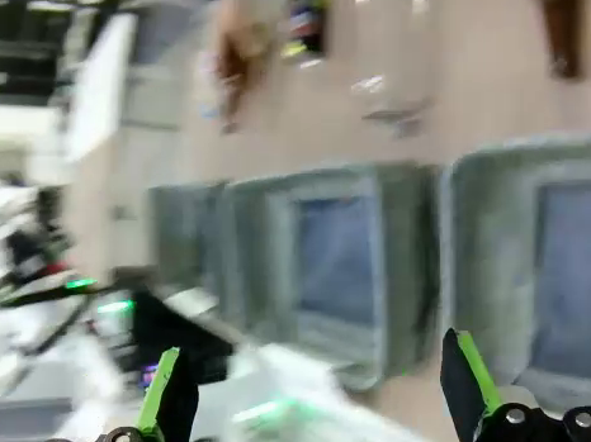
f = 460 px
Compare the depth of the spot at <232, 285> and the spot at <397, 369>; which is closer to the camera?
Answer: The spot at <397, 369>
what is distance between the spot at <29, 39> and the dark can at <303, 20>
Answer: 462.1 cm
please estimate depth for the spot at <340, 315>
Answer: 58.3 cm
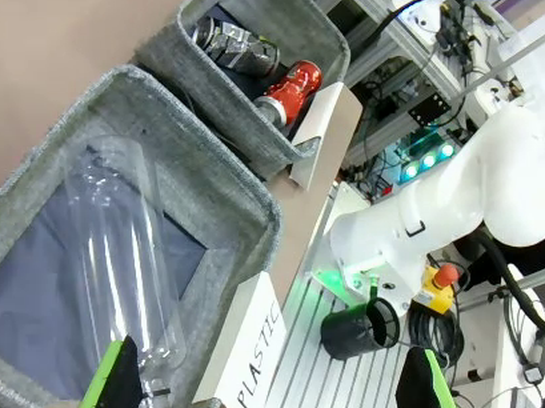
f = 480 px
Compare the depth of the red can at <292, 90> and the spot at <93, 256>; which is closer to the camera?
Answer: The spot at <93, 256>
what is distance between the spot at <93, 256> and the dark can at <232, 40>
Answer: 29.1 cm
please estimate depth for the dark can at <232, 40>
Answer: 53.0 cm
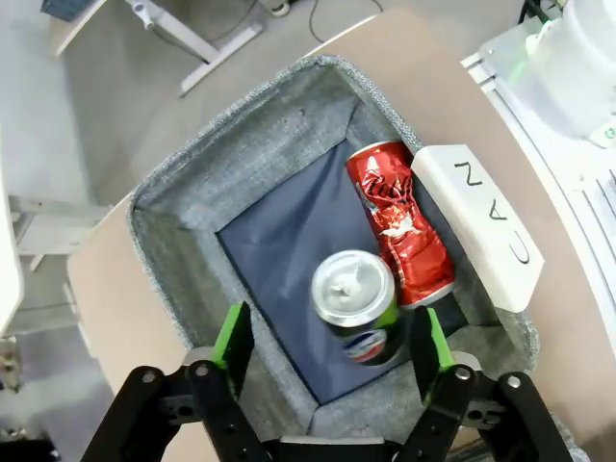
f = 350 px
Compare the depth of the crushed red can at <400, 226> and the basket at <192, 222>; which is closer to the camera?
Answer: The crushed red can
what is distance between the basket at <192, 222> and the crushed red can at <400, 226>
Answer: 19.8 cm
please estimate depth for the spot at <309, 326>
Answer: 33.3 cm
